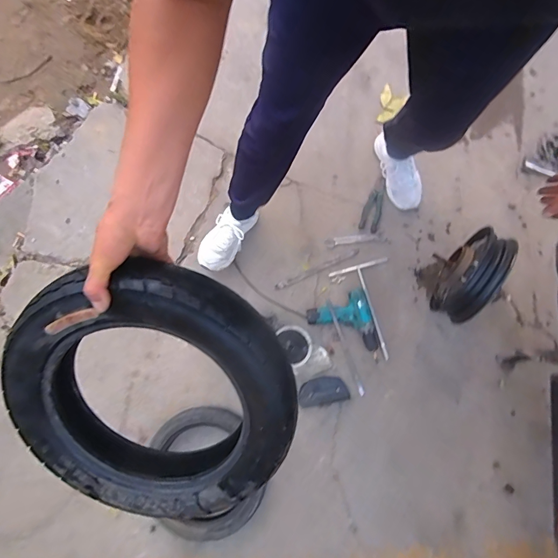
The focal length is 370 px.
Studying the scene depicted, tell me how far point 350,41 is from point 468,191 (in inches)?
29.52

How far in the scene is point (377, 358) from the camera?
3.575ft

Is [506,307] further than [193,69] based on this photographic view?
Yes

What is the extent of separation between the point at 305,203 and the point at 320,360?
502mm

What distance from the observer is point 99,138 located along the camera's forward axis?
1.30 meters

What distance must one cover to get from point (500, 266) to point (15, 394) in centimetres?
95.6

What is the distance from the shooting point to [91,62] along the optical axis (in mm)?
1380

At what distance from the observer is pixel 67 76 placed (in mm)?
1374

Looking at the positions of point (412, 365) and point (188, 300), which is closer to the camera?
point (188, 300)

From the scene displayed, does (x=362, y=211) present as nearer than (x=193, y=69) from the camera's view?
No

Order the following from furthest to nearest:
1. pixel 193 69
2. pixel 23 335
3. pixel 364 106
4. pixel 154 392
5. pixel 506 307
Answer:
pixel 364 106 → pixel 154 392 → pixel 506 307 → pixel 23 335 → pixel 193 69

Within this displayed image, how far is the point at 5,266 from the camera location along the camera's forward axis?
4.187ft

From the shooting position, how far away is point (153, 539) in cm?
103.0

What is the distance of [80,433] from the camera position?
51.4 cm

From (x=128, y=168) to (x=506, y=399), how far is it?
1145 mm

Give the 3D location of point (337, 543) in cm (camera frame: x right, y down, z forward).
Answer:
(16.2, 73.3, 103.1)

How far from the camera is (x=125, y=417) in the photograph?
109.2 cm

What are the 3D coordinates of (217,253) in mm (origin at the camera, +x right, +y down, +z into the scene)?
(-180, -74, 1084)

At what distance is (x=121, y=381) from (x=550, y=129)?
5.143ft

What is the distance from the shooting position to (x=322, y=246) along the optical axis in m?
1.18

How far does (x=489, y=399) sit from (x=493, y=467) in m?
0.19

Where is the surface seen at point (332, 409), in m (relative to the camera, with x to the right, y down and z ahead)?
(0.157, 0.381, 1.084)

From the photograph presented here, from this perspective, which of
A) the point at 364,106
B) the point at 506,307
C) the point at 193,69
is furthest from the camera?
the point at 364,106
